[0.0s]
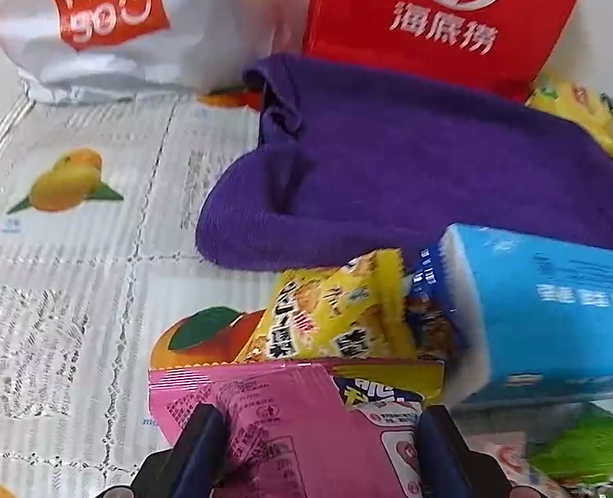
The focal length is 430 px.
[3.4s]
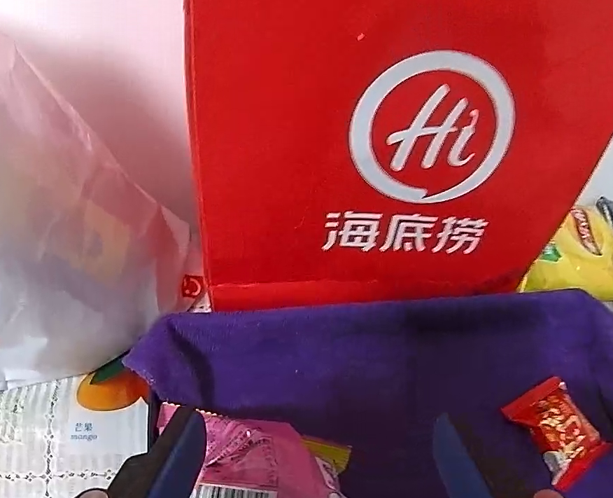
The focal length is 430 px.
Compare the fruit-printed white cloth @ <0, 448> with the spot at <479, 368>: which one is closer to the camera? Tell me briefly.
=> The fruit-printed white cloth @ <0, 448>, I think.
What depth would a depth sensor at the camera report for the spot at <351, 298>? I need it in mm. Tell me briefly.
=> 269 millimetres.
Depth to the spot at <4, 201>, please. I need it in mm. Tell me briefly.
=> 145 millimetres from the camera.
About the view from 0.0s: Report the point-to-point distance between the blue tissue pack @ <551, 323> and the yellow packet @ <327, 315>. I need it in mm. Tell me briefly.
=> Just about 108 millimetres.
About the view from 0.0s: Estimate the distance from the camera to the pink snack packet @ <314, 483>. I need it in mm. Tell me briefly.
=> About 86 millimetres from the camera.
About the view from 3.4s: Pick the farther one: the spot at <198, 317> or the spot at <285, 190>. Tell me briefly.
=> Probably the spot at <198, 317>.
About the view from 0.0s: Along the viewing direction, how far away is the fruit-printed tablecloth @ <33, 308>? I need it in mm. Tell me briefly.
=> 209 millimetres.
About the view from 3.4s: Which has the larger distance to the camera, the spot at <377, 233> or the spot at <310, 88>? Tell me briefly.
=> The more distant is the spot at <377, 233>.
